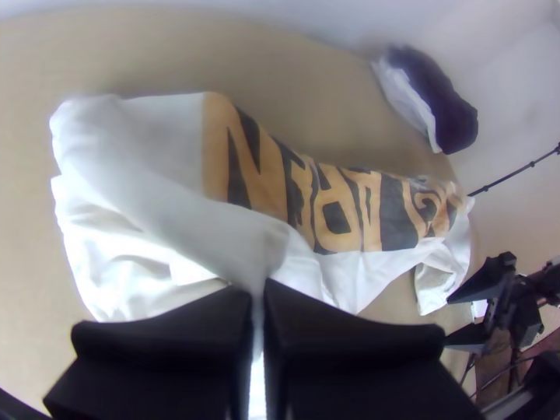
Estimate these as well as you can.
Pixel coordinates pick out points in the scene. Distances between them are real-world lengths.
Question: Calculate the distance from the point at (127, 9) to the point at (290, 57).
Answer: About 26.3 centimetres.

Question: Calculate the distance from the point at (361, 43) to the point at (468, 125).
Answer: About 49.3 centimetres.

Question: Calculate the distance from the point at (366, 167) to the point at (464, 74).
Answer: About 124.7 centimetres.

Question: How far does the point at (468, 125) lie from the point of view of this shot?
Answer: Roughly 54.8 centimetres from the viewpoint.

